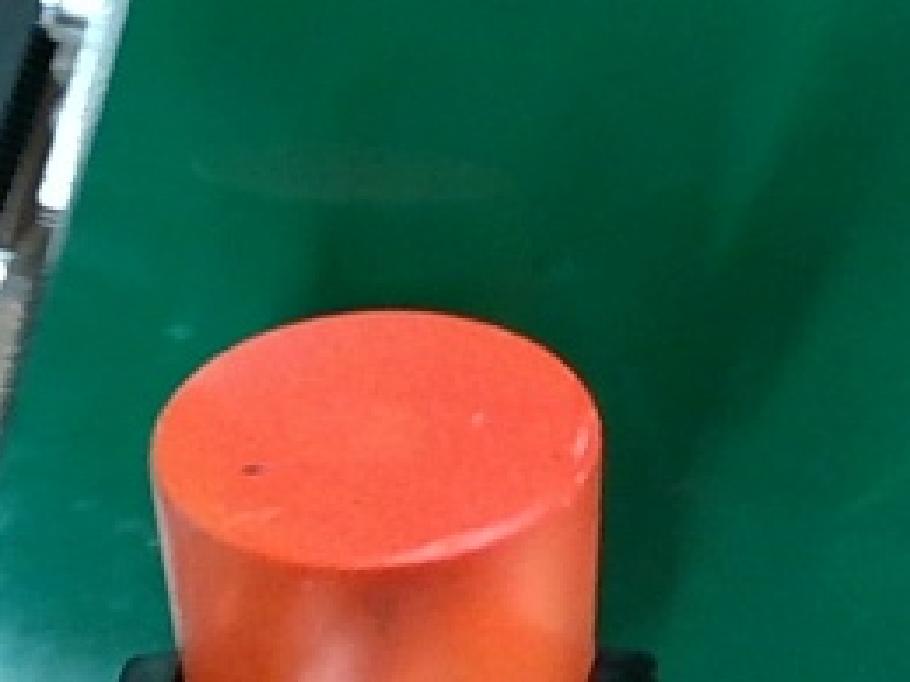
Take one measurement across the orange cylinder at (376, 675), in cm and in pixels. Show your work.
Actual size ≈ 4.1 cm
Edges: (187, 675), (589, 675)
Size in pixels = 589 - 187 = 402 px
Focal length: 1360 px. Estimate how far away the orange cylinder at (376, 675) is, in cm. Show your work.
Distance from the camera = focal length * actual size / size in pixels = 1360 * 4.1 / 402 = 13.9 cm
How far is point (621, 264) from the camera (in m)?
0.177
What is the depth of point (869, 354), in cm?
18.2
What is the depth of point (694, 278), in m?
0.178
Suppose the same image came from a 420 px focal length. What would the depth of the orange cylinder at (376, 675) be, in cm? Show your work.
Distance from the camera = focal length * actual size / size in pixels = 420 * 4.1 / 402 = 4.3 cm
